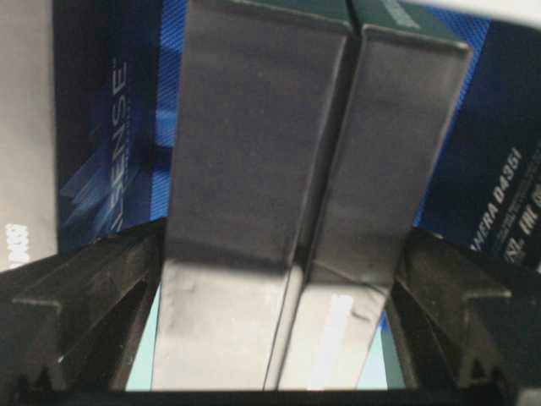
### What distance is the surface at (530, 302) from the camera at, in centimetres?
It's about 8.9 centimeters away.

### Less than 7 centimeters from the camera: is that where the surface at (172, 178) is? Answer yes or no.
no

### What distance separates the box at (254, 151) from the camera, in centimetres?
Approximately 11.2 centimeters.

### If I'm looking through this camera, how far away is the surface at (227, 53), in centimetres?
About 10.3 centimeters.

